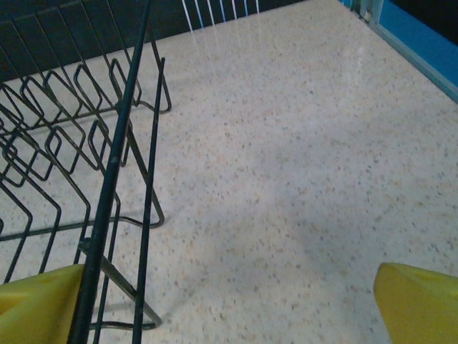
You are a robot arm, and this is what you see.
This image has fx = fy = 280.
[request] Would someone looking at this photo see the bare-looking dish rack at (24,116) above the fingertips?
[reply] yes
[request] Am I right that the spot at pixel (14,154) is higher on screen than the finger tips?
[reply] yes
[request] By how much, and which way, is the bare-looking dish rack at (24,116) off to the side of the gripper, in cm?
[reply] left by 28.4 cm
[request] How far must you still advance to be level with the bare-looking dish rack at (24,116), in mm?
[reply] roughly 306 mm
